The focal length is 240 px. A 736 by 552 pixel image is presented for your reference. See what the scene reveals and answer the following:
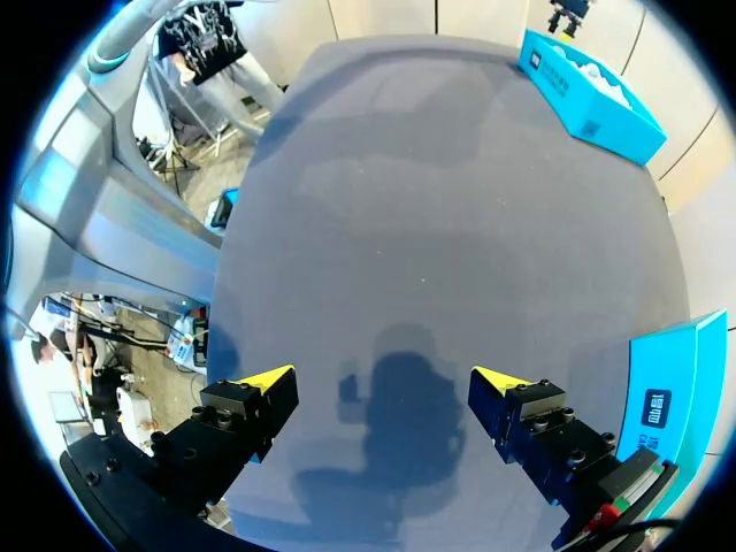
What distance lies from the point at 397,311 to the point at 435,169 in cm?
20.8

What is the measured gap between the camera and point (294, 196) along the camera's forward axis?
330mm

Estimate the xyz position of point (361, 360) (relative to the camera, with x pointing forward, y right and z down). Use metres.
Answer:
(0.261, -0.025, 0.087)

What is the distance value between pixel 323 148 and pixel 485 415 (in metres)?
0.412

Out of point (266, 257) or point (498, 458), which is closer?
point (498, 458)

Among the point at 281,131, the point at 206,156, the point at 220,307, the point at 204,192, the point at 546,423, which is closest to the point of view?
the point at 546,423

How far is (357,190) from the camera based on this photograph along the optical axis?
32.0 centimetres

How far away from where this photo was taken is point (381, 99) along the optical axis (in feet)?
1.237

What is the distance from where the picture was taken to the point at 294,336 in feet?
0.906

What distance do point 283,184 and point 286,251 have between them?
12.2cm

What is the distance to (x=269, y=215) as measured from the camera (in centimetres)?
32.6

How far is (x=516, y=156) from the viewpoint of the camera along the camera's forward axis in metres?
0.312

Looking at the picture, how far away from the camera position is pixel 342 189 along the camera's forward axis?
0.323m

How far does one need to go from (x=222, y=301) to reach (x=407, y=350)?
27.1 cm

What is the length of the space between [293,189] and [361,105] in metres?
0.226

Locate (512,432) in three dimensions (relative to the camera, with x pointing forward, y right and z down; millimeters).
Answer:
(63, 44, 52)

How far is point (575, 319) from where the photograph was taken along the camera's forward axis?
9.53 inches

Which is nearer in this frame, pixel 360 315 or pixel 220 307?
pixel 360 315

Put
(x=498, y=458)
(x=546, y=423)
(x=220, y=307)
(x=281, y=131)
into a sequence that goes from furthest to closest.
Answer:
(x=281, y=131) → (x=220, y=307) → (x=498, y=458) → (x=546, y=423)

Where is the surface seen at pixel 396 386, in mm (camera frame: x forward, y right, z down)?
(250, 13, 115)

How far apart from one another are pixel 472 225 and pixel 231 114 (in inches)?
64.69

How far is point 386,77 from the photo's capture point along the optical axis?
40.4cm
